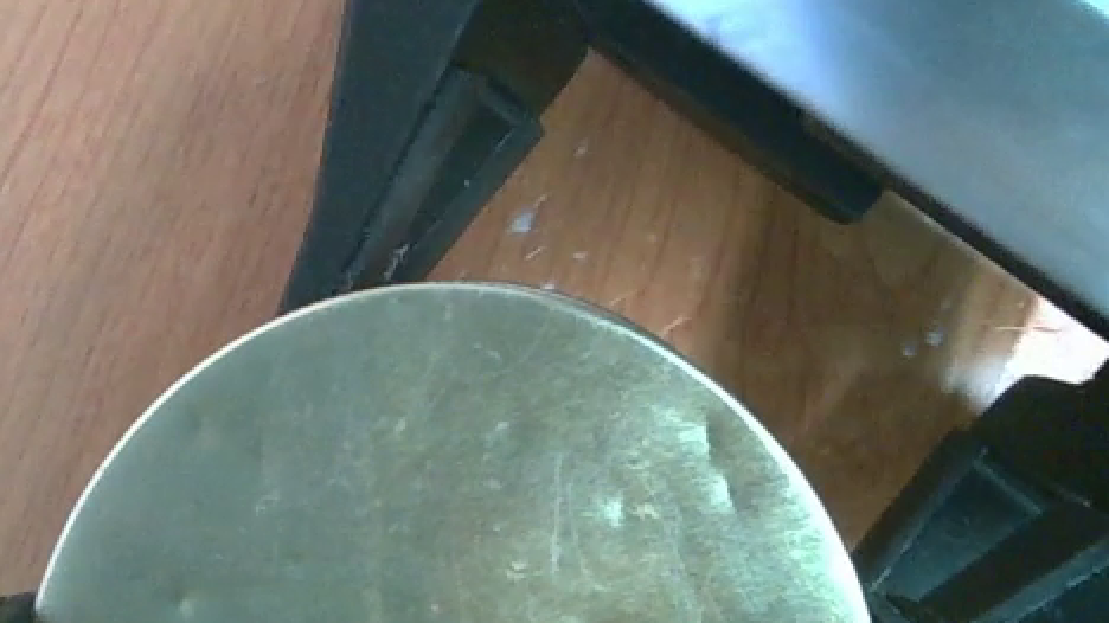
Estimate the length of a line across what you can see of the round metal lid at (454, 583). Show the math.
True size ≈ 7.8 cm
Endpoints: (42, 586), (855, 582)
Size in the image = √((855 - 42)² + (586 - 582)²) = 813 px
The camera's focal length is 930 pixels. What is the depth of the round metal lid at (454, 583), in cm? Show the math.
Distance = focal length · true size / size in the image = 930 · 7.8 / 813 = 8.9 cm
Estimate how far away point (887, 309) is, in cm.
15.9
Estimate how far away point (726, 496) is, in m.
0.09
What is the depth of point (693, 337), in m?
0.16
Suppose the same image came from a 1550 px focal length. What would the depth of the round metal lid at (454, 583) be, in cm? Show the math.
Distance = focal length · true size / size in the image = 1550 · 7.8 / 813 = 14.9 cm
